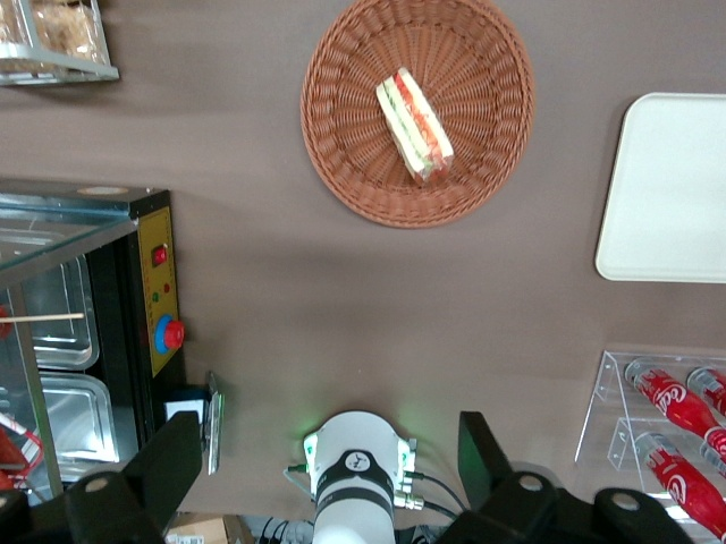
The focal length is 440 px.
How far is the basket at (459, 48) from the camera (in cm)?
55.7
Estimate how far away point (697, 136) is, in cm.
60.8
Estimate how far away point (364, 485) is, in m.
0.619
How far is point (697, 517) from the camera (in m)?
0.538
